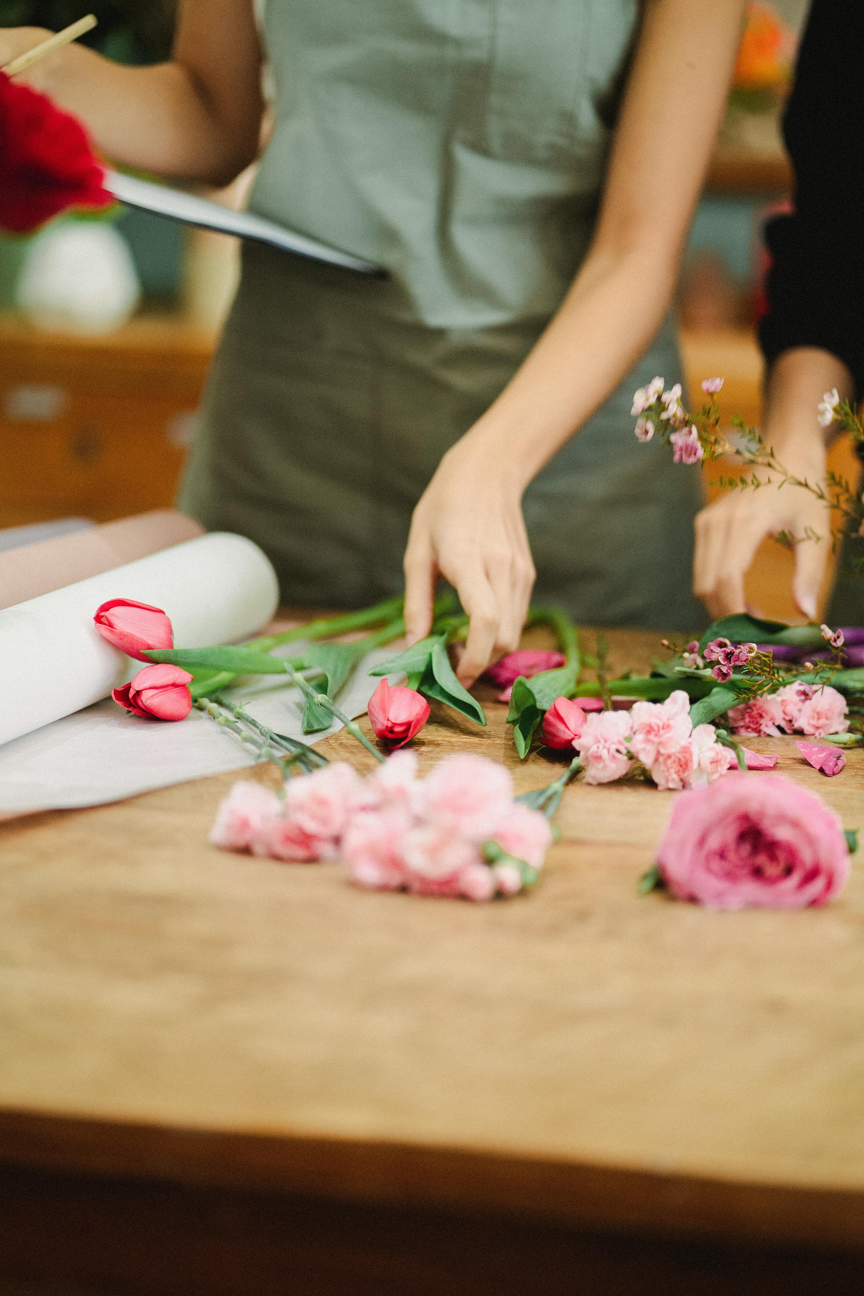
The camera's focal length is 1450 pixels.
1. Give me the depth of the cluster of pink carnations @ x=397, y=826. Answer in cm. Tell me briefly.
Looks like 65.3 cm.
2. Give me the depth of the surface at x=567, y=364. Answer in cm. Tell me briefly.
Looks like 97.0 cm.
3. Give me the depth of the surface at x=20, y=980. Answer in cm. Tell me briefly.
Looks like 59.5 cm.
